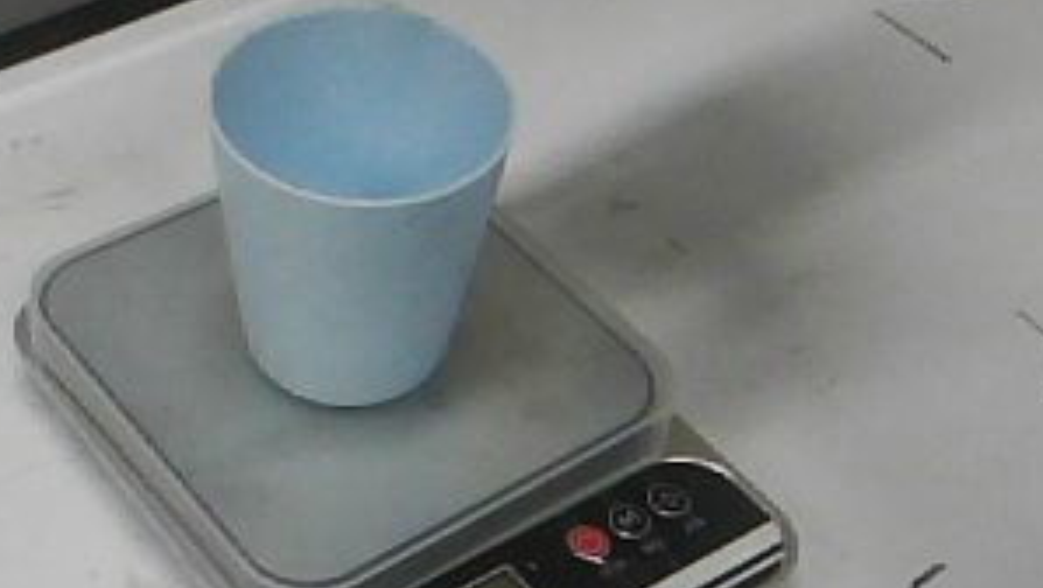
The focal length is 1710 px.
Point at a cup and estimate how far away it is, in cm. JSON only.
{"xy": [362, 120], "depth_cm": 45.4}
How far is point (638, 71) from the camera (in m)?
0.631
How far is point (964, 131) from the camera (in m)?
0.616
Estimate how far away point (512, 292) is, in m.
0.501
